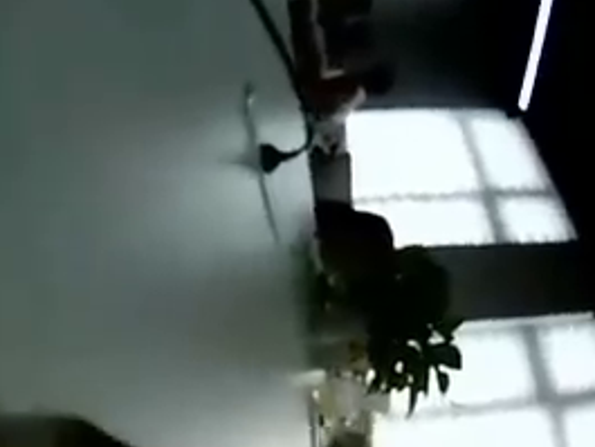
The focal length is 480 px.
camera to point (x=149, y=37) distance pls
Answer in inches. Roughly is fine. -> 9 in
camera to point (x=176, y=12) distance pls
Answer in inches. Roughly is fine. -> 10 in
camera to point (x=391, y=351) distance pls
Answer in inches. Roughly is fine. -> 38 in
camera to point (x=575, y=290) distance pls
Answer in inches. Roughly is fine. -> 104 in
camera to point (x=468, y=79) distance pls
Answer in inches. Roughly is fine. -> 176 in
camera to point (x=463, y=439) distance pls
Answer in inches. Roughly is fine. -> 85 in
